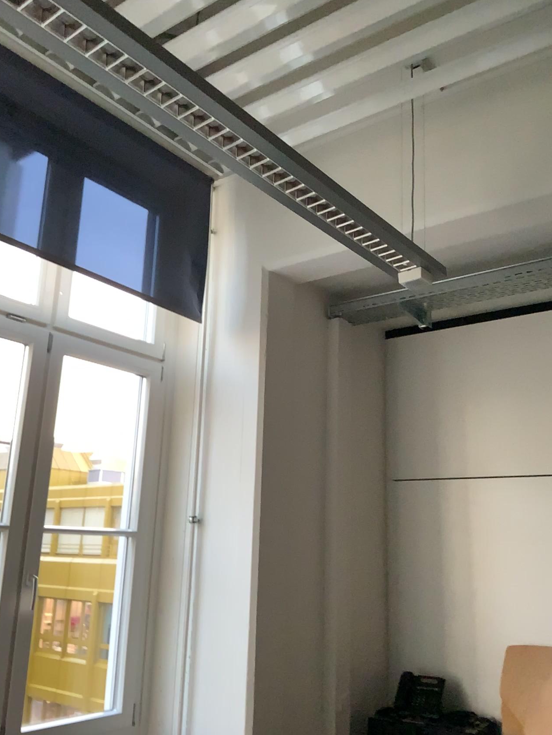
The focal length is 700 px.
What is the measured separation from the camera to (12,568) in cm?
260

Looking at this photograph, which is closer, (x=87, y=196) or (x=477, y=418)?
(x=87, y=196)

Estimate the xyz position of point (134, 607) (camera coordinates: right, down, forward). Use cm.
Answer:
(-63, 107, 311)

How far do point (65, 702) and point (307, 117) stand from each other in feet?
9.70

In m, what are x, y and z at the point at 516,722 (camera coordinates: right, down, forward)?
(1.03, 1.52, 2.99)

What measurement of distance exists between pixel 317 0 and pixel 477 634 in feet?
9.22

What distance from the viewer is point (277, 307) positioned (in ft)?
10.9

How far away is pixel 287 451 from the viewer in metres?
3.24

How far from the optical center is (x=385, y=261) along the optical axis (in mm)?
2194

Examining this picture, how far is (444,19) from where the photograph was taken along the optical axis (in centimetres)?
225

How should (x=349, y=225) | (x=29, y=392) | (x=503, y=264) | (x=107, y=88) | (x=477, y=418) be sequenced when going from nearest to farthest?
(x=107, y=88) → (x=349, y=225) → (x=29, y=392) → (x=503, y=264) → (x=477, y=418)

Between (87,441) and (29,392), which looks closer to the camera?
(29,392)

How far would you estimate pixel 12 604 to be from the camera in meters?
2.53

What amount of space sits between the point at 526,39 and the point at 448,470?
82.8 inches

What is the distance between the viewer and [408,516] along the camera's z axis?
368 centimetres

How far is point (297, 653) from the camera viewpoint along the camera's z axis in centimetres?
308

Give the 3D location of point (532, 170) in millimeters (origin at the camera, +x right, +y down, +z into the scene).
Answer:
(924, -710, 2493)

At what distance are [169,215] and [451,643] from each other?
253 cm

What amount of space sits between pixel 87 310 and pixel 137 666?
158 cm

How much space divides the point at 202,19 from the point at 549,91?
127cm

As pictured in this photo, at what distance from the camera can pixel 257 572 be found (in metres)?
2.92

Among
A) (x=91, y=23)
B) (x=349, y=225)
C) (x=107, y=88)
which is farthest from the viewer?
(x=349, y=225)

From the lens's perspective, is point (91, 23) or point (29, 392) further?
point (29, 392)
